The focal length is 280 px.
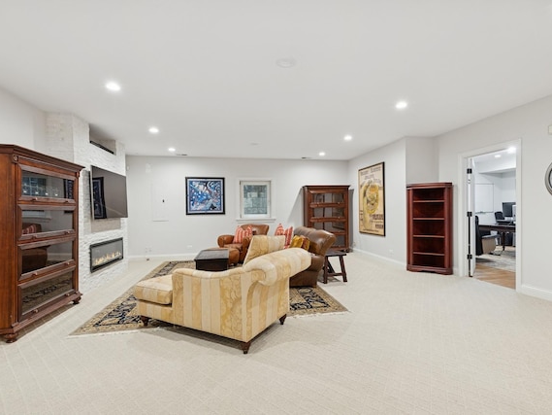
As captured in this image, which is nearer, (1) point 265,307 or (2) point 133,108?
(1) point 265,307

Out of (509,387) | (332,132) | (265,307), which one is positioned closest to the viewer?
(509,387)

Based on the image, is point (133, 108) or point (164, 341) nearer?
point (164, 341)

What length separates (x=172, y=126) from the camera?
4.94 metres

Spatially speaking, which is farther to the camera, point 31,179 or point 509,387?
point 31,179

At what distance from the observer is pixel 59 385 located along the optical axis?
6.84 ft

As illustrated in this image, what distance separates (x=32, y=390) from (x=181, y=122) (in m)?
3.82

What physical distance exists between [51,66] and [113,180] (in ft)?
9.14

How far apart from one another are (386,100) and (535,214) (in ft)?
8.58

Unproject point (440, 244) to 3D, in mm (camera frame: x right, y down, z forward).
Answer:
(3293, 733, 5428)

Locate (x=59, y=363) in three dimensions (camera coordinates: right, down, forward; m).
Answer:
(-1.80, 1.30, 2.39)

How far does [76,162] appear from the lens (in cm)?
429

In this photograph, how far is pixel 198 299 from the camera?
8.69ft

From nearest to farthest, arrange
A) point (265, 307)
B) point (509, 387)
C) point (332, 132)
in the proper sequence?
point (509, 387) → point (265, 307) → point (332, 132)

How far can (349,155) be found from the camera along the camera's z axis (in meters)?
7.68

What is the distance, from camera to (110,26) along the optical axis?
2.25m

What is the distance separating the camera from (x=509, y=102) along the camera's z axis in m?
3.79

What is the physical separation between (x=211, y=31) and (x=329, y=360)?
113 inches

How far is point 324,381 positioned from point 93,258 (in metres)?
4.22

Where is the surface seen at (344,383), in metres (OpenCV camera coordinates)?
(0.50, 1.28, 2.01)

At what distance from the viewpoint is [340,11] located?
2.04 m

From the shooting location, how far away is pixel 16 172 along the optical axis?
9.39ft

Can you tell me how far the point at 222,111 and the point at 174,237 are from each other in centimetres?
443
